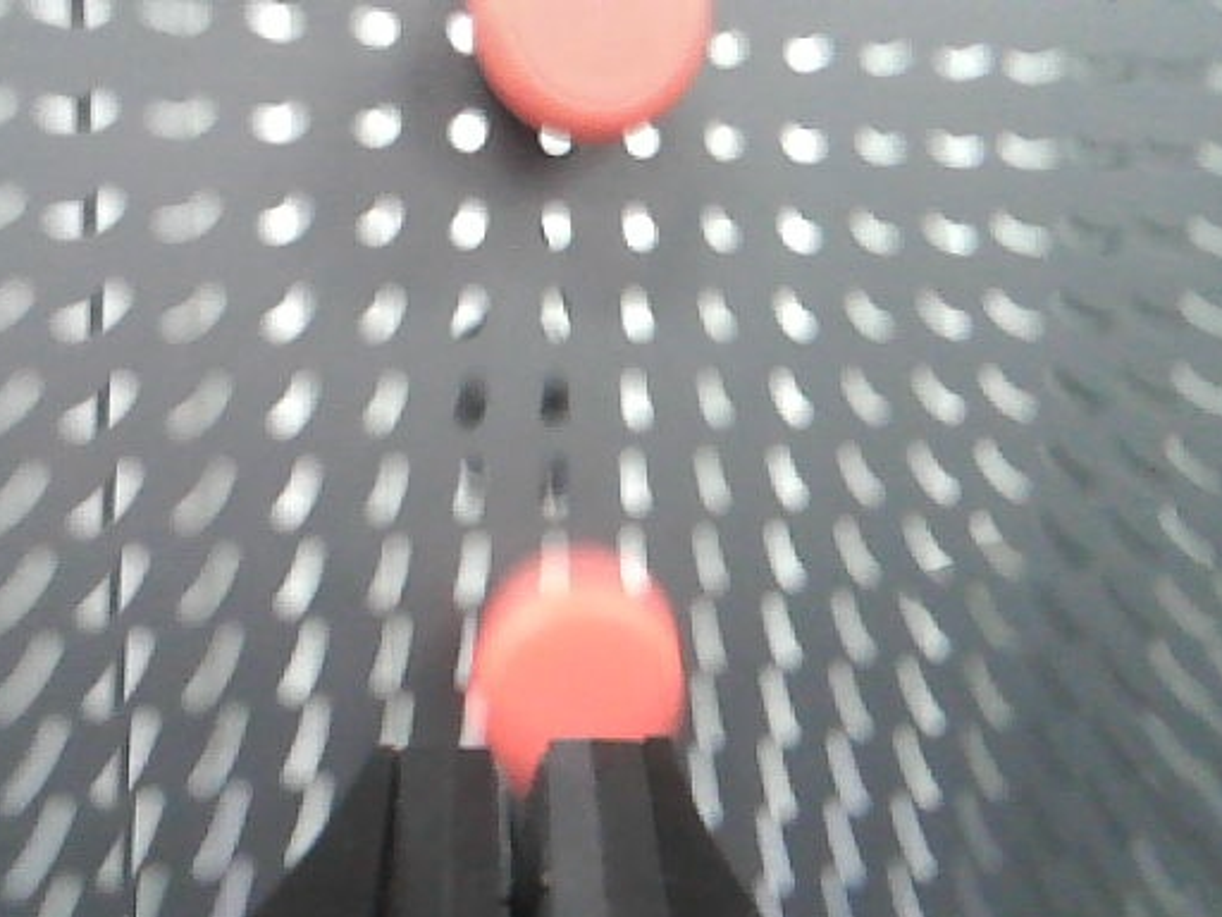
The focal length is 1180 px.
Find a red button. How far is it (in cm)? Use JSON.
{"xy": [595, 70], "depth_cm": 17.9}
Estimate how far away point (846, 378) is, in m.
0.228
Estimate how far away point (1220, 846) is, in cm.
26.1
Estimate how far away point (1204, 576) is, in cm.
24.9
